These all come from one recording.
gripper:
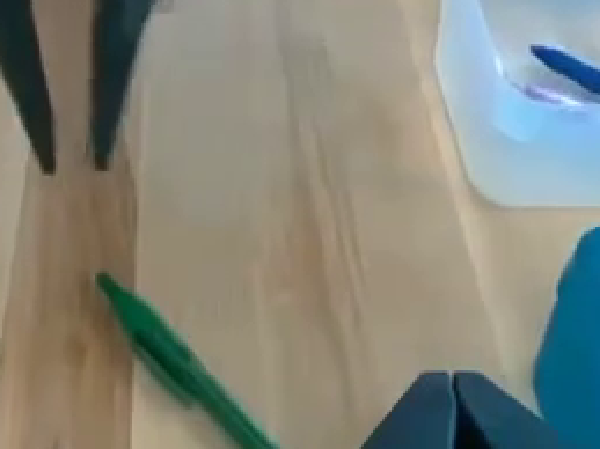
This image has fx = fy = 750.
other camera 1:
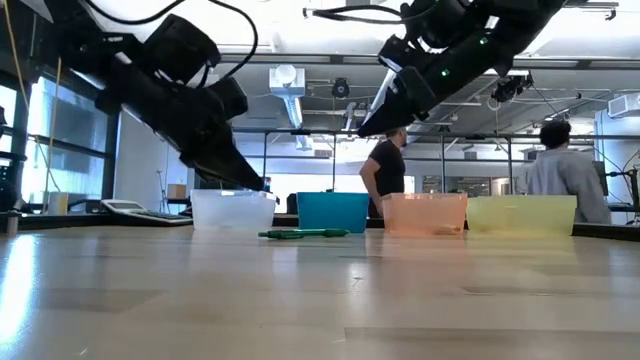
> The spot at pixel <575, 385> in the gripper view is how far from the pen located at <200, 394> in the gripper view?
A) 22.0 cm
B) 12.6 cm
B)
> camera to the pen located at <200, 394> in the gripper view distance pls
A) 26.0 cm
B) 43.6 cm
A)
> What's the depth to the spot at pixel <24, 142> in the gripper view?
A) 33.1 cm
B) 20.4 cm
A)
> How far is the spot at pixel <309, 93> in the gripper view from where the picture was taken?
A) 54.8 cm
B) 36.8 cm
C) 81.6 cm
B)
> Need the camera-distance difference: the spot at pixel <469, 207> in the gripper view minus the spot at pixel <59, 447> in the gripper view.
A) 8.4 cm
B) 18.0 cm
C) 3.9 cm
A)
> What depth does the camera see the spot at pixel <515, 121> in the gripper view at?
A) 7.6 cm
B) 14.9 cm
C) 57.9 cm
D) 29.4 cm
D)
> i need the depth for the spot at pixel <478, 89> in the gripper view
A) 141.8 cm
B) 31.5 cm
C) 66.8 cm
B)
